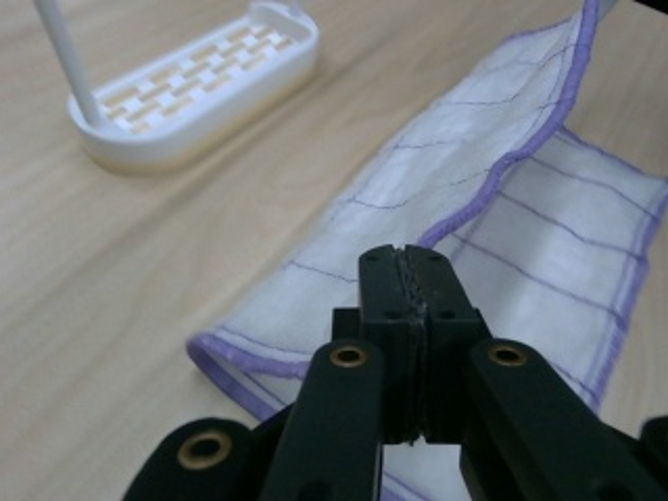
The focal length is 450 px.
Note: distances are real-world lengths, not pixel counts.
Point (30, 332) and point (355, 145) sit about 19.0 centimetres from each other.
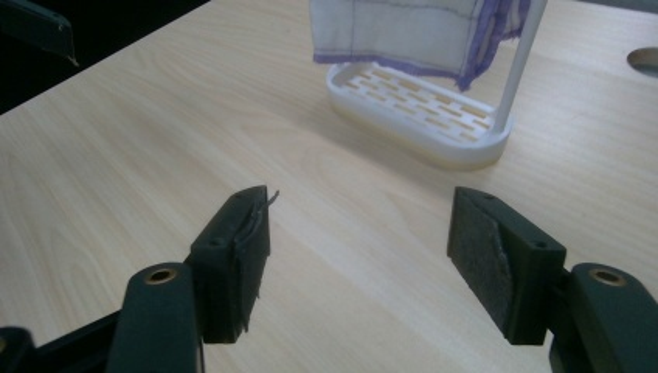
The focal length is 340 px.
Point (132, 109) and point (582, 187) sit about 42.1 centimetres from each other.
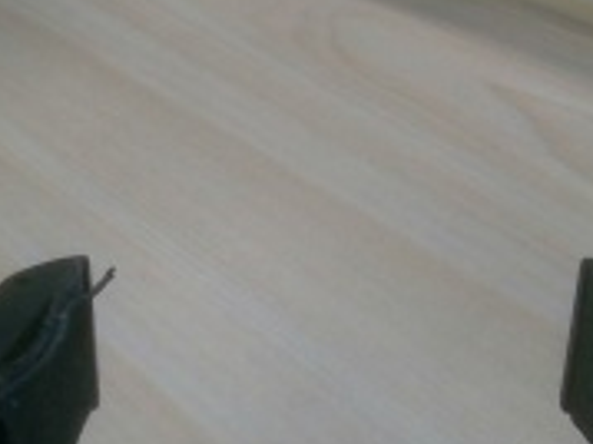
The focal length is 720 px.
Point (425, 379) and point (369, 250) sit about 4.4 centimetres from each other.
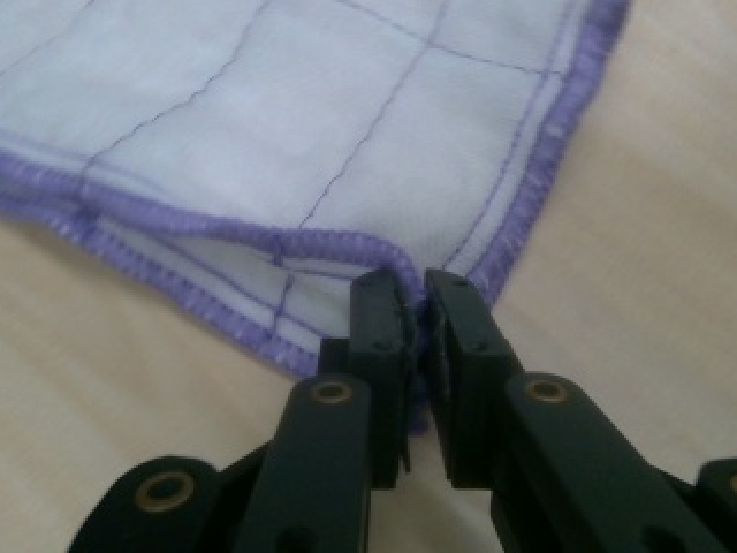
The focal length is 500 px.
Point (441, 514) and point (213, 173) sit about 10.7 centimetres from each other.
